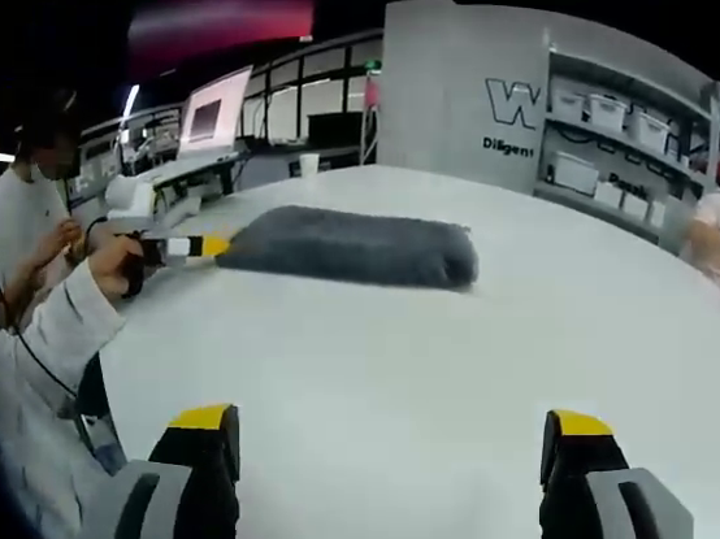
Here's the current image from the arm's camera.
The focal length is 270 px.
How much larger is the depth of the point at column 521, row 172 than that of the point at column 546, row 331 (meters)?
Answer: About 1.94 m.
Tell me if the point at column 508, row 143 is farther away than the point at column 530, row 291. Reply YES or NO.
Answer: YES.
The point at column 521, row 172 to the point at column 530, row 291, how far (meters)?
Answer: About 2.48 m.
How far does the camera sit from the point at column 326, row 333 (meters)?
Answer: About 0.25 m.
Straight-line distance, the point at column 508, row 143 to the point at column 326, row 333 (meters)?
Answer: About 2.70 m.
